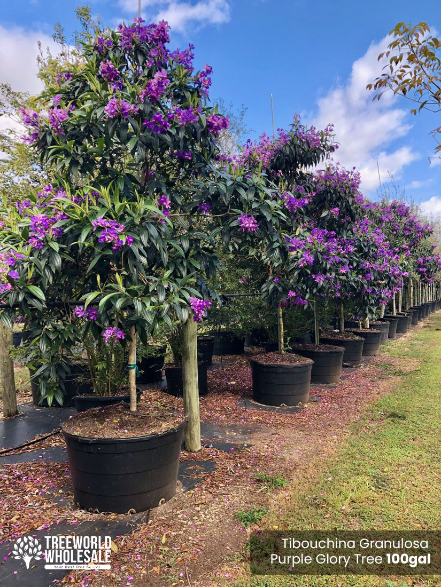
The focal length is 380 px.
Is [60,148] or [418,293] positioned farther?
[418,293]

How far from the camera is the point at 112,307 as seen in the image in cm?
214

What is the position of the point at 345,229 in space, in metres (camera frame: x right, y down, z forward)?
(1.87, -0.95, 5.74)

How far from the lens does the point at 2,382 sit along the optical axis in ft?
13.9

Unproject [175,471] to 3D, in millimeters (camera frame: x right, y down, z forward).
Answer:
(-291, 1142, 2465)

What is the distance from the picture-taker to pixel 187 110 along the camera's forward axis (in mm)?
2359

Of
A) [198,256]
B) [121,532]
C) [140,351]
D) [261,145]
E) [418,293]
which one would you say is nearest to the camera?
[121,532]

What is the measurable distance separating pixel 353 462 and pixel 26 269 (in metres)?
2.64

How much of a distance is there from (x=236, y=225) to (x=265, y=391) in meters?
2.49

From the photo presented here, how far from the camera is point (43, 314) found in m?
2.34

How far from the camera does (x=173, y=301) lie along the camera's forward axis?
2.09 metres

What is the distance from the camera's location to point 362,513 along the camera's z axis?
7.34ft

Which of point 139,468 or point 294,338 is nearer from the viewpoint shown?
point 139,468

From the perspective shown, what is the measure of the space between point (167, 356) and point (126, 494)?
15.2 feet

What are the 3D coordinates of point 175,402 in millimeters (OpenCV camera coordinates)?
(-545, 1305, 4617)

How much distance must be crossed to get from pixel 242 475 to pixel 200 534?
2.46 feet

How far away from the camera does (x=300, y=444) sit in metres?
3.37

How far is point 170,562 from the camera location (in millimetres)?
1840

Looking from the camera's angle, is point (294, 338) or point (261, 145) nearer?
point (261, 145)

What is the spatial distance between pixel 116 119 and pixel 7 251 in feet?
3.13

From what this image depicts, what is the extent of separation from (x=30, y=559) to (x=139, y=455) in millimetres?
680

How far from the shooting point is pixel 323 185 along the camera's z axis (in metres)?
5.38

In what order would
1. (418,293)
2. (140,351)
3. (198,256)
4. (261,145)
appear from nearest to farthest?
1. (198,256)
2. (140,351)
3. (261,145)
4. (418,293)
